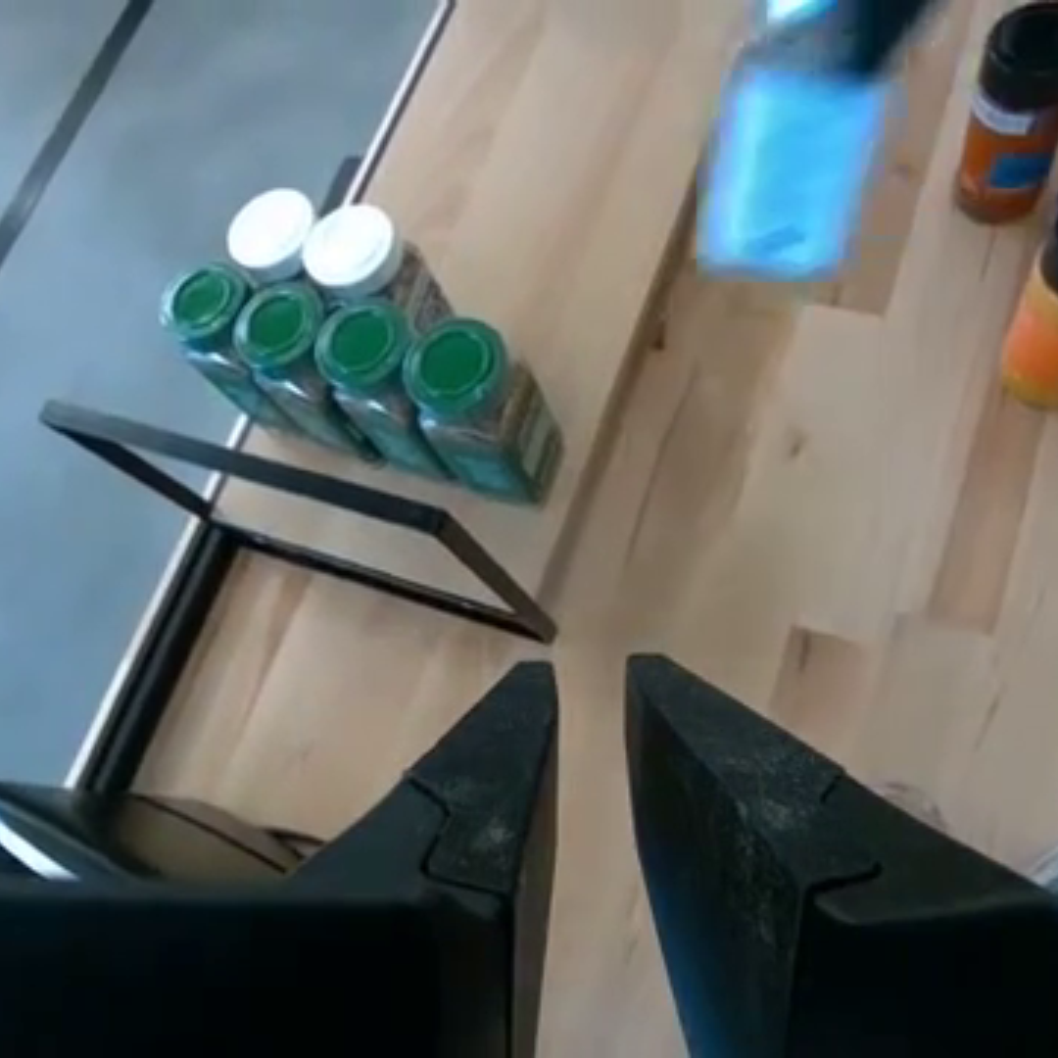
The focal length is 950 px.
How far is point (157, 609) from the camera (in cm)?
55.1
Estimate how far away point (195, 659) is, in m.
0.551
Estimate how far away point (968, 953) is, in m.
0.041
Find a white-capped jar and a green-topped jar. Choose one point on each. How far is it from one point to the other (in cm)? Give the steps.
White-capped jar: pixel (362, 263), depth ≈ 42.4 cm
Green-topped jar: pixel (489, 424), depth ≈ 39.9 cm
Gap in the image plane ≈ 9.4 cm
Depth gap = 42.4 - 39.9 = 2.5 cm
Distance = √(gap in the image plane² + depth gap²) = √(9.4² + 2.5²) = 9.7 cm
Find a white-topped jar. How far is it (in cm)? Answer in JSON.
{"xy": [265, 239], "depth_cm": 44.6}
